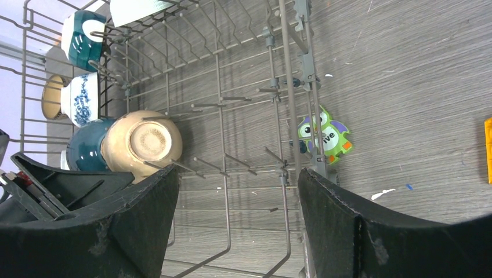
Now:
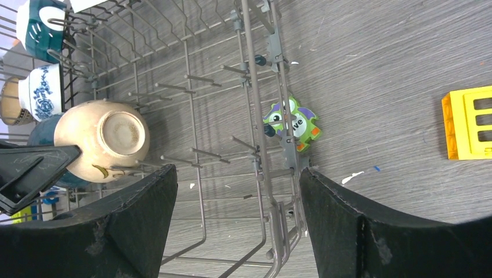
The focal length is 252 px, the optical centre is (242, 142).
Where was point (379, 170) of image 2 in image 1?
[412, 189]
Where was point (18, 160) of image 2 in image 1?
moved
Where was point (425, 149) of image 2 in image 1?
[463, 171]
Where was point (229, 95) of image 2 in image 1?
[259, 104]
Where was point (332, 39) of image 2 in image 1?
[369, 53]
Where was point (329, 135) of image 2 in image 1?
[360, 150]
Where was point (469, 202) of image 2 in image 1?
out of view
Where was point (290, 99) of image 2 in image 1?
[323, 112]
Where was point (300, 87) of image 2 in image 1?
[333, 100]
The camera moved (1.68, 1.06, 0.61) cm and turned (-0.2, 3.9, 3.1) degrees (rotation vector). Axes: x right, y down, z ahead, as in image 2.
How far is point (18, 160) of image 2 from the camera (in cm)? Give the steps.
Same point in image 1: it moved, so can't triangulate
Depth ≈ 27.7 cm
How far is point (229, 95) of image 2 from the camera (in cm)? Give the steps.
Same point in image 1: (259, 104)
Lens distortion: small
With the camera's turn undone = (259, 104) rotated by (0.2, -3.9, -3.1) degrees = (240, 103)
Shift in x = 240 - 229 = 11 px
Pixels from centre = 240 - 242 = -2 px
Depth = (focal length × move right - pixels from centre × move ahead) / shift = (252 × 1.68 - (-2) × 0.61) / 11 = (423.36 - (-1.22)) / 11 = 424.58 / 11 = 38.6 cm
